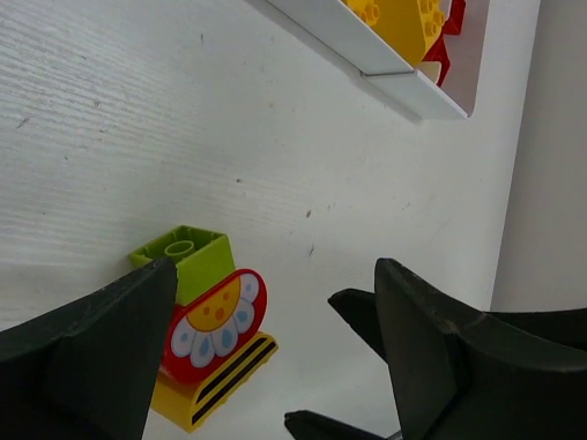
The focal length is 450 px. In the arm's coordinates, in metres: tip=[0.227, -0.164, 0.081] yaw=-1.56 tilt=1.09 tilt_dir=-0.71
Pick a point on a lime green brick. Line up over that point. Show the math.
Lime green brick: at (199, 251)
Spot straight below the gripper: (138, 235)
Offset right in the image ≈ 0.010 m
Offset up in the image ≈ -0.005 m
Image right, in the arm's axes = (cos(yaw), sin(yaw)) = (cos(-1.56), sin(-1.56)) = (0.011, -1.000)
Image up, in the arm's axes = (-sin(yaw), cos(yaw)) = (1.000, 0.011)
Move = offset right × image right + offset up × image up = 0.010 × (0.011, -1.000) + (-0.005) × (1.000, 0.011) = (-0.005, -0.010) m
New position = tip + move = (0.227, -0.164) + (-0.005, -0.010) = (0.222, -0.174) m
Length of the move = √((-0.005)² + (-0.010)²) = 0.011 m
Already lined up (within 0.02 m)? 0.011 < 0.02, so yes
